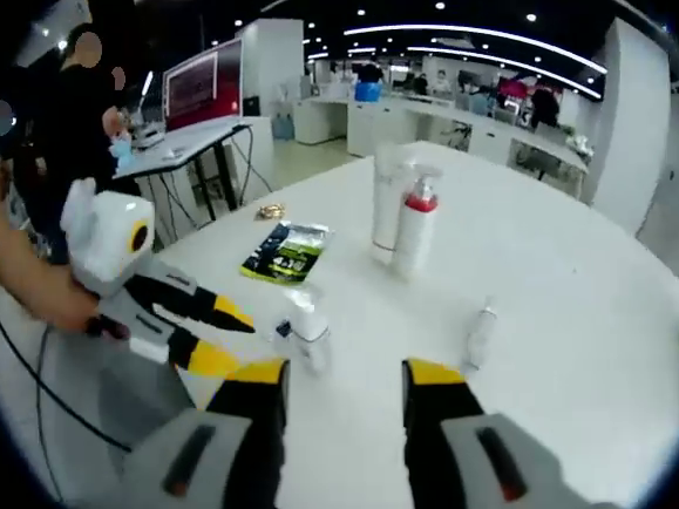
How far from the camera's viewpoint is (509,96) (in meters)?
2.903

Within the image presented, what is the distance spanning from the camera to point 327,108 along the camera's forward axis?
3360mm

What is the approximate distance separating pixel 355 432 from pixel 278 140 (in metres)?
4.587

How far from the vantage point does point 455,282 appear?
349 mm

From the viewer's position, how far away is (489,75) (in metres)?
3.345

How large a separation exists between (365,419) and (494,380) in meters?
0.159

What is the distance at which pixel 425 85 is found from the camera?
4277 millimetres

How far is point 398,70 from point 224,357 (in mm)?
6033

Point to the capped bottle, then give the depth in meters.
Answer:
[311, 330], 0.195 meters

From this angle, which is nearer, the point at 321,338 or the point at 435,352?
the point at 321,338

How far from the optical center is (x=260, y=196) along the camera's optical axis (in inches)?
83.86

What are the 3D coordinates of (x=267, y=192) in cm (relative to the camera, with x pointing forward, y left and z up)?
(216.0, 66.3, 56.9)

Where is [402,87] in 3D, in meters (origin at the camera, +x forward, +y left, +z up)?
(4.433, -1.402, 3.733)

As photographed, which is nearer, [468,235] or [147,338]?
[147,338]

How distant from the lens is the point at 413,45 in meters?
3.742

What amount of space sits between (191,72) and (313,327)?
77.4cm

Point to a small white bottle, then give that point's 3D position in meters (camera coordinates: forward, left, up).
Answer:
(481,334), at (0.272, -0.186, -0.106)

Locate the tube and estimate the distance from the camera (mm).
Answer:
(387, 205), 320 mm

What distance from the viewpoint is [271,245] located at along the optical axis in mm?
428

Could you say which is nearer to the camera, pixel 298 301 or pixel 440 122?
pixel 298 301
